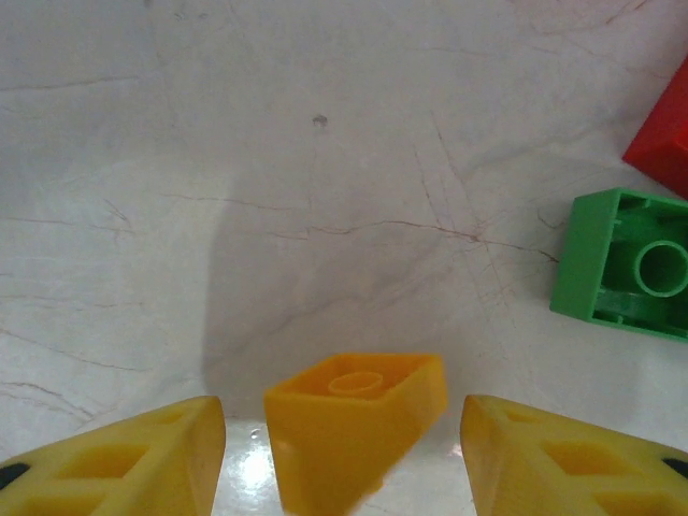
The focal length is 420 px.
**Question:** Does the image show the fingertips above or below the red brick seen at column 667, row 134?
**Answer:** Below.

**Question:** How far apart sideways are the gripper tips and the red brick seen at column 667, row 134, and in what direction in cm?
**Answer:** Right: 8.1 centimeters.

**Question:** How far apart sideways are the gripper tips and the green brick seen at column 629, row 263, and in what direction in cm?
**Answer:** Right: 6.8 centimeters.

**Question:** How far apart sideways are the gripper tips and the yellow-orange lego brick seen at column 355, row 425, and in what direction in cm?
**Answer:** Right: 0.3 centimeters.

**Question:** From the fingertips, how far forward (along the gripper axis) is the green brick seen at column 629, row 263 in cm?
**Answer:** 2.1 centimeters.

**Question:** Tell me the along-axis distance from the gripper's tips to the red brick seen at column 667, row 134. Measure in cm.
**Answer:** 3.8 centimeters.

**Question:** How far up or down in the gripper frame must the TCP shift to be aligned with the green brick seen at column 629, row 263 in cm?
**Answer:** Up: 2.8 centimeters.

